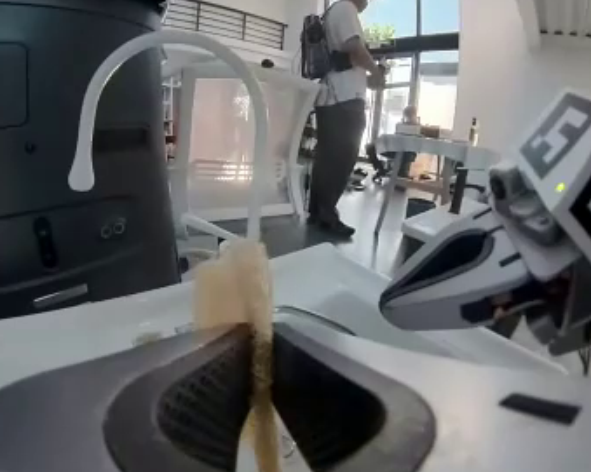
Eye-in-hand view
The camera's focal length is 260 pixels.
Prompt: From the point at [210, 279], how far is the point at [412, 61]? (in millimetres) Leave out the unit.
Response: 5631

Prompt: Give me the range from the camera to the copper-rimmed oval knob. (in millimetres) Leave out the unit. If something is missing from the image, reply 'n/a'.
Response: n/a

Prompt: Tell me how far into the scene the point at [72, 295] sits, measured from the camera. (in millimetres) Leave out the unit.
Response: 374

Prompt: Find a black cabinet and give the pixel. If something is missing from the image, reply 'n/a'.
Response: [18, 145]

